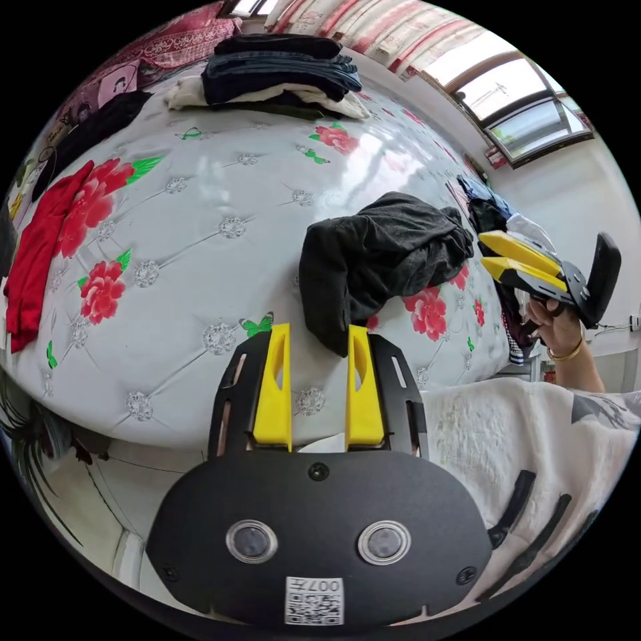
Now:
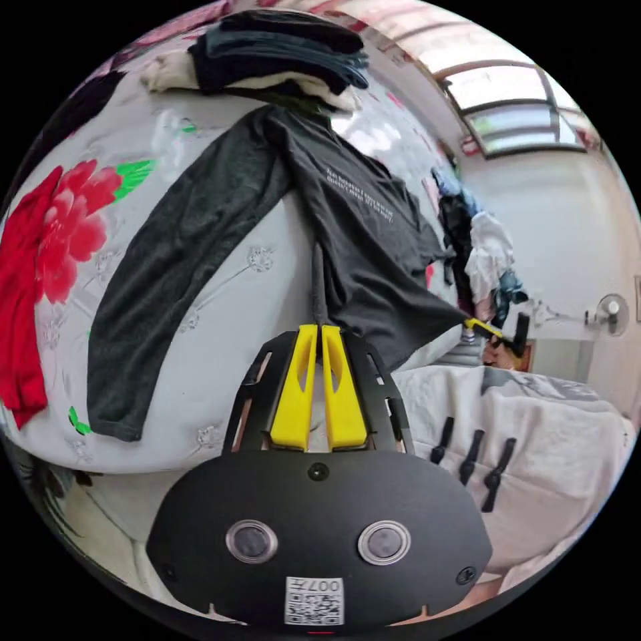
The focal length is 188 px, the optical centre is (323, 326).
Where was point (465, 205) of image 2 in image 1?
[497, 208]
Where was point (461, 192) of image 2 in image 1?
[491, 197]
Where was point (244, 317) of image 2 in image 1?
[202, 280]
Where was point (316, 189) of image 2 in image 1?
moved
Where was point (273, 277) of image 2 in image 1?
[243, 244]
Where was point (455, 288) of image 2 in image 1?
[498, 298]
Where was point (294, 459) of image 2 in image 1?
on the gripper
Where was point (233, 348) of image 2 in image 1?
[183, 310]
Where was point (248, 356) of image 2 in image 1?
[196, 322]
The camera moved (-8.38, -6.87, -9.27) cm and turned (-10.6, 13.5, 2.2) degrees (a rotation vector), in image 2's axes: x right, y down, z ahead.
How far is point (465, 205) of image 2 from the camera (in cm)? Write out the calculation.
In image 1: (497, 208)
Lens distortion: too large to triangulate
Estimated depth: about 77.6 cm
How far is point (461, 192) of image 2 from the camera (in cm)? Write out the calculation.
In image 1: (491, 197)
Lens distortion: too large to triangulate
Estimated depth: about 78.8 cm
